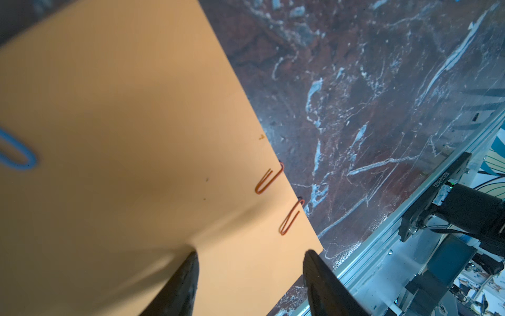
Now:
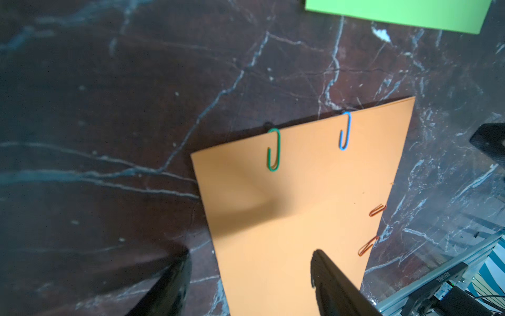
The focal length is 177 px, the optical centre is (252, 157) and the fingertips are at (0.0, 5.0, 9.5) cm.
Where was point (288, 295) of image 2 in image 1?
out of view
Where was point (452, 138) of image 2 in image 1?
[365, 17]
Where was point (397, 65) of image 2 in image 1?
out of view
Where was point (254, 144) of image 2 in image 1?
out of view
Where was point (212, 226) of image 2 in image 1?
out of view
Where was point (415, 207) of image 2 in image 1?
[352, 142]
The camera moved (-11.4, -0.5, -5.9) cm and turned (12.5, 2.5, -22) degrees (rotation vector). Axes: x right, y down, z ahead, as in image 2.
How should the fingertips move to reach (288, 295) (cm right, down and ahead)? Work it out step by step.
Same point in image 1: out of view, so can't triangulate
Depth: about 14.8 cm
Right of the camera: about 3.0 cm
Down from the camera: about 10.8 cm
Offset = (right, down, depth) - fingertips = (3.0, 10.8, 14.8) - (0.0, 5.0, 9.5) = (3.0, 5.8, 5.3) cm
Between the fingers? no
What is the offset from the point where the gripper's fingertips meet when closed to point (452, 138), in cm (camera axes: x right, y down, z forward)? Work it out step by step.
Same point in image 1: (365, 17)
Lens distortion: small
With the camera's turn undone = (365, 17) rotated by (-12.5, -2.5, 22) degrees = (375, 115)
Shift in x = 375 - 452 = -77 px
Pixels from centre = 375 - 252 = 123 px
Depth = (focal length * move right - pixels from centre * move ahead) / shift = (177 * (-11.4) - 123 * (-5.9)) / (-77) = (-2017.8 - (-725.7)) / (-77) = -1292.1 / (-77) = 16.8 cm
Right of the camera = (x - centre x) * depth / focal length = (452 - 252) * 16.8 / 177 = 19.0 cm
Down from the camera = (y - centre y) * depth / focal length = (138 - 157) * 16.8 / 177 = -1.8 cm
Offset = (right, down, depth) - fingertips = (19.0, -1.8, 16.8) - (0.0, 5.0, 9.5) = (19.0, -6.8, 7.3) cm
Between the fingers? no
